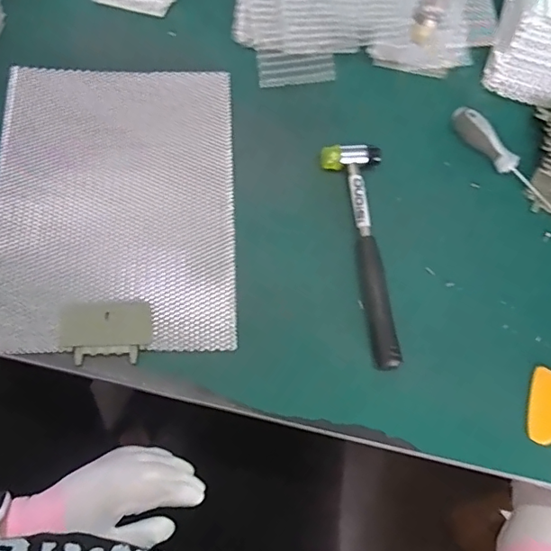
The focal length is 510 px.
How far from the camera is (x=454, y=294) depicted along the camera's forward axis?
21.30 inches

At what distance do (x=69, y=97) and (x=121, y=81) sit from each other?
62 millimetres

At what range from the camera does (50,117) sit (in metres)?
0.523

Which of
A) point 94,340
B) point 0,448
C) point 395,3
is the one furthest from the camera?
point 0,448

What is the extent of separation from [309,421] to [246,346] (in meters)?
0.092

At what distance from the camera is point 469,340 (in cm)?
52.6

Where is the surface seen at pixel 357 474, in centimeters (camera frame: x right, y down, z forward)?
(17.8, 44.3, 114.0)

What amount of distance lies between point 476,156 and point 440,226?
4.06 inches

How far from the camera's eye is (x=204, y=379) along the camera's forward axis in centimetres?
47.3

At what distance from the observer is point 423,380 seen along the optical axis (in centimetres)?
50.6

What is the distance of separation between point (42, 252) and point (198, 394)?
21.3cm

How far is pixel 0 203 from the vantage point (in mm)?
484

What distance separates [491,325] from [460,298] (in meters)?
0.039

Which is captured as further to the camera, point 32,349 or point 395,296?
point 395,296

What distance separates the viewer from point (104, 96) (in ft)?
1.799

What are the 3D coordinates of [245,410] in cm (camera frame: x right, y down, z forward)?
(-3.0, 12.7, 47.4)

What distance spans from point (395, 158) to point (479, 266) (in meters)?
0.145

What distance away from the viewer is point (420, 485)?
1129 millimetres

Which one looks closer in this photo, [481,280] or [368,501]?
[481,280]

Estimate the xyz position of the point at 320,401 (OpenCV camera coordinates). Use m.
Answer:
(0.041, 0.120, 0.485)

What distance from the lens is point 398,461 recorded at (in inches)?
45.00

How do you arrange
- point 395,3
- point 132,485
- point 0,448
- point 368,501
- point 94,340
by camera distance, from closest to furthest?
point 132,485
point 94,340
point 395,3
point 0,448
point 368,501

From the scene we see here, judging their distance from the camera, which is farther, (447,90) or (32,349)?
(447,90)
